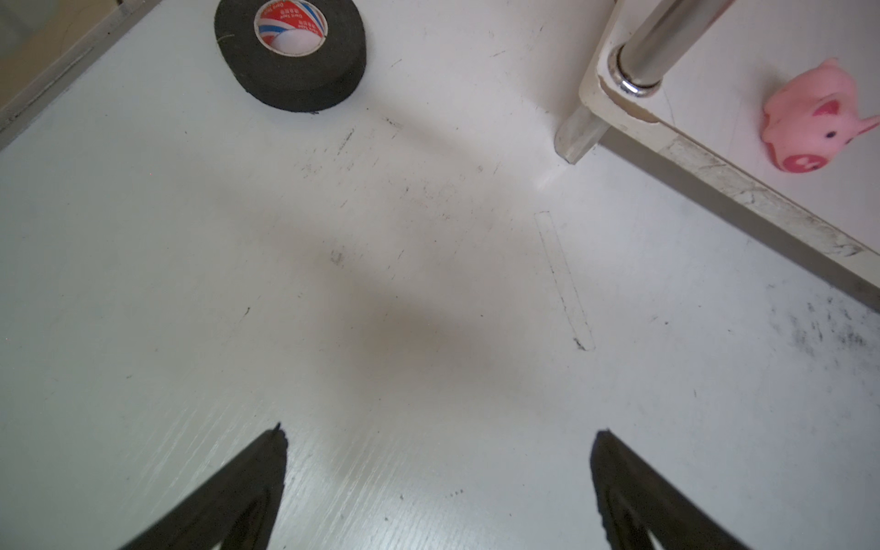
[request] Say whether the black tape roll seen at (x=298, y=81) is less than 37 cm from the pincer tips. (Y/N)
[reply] Y.
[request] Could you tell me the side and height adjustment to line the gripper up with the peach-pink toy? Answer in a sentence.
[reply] The sideways and vertical offset from the gripper's axis to the peach-pink toy is 17.5 cm right and 7.8 cm up.
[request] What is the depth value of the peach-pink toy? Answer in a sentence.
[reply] From the viewpoint of this photo, the peach-pink toy is 15.0 cm away.
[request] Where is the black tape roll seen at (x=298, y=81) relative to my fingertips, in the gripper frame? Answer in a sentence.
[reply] The TCP reaches the black tape roll seen at (x=298, y=81) after a tool-frame translation of 8.4 cm left, 10.1 cm up and 15.1 cm forward.
